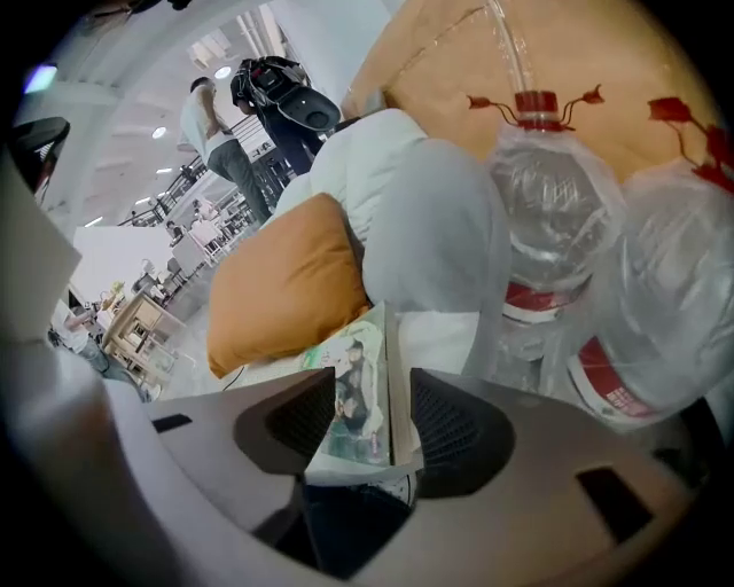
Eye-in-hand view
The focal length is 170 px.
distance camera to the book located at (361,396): 0.138 m
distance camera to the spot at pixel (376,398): 0.124 m
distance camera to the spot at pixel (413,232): 0.174 m
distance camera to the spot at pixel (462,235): 0.137 m
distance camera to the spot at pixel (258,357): 0.313 m
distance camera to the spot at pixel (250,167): 1.083 m
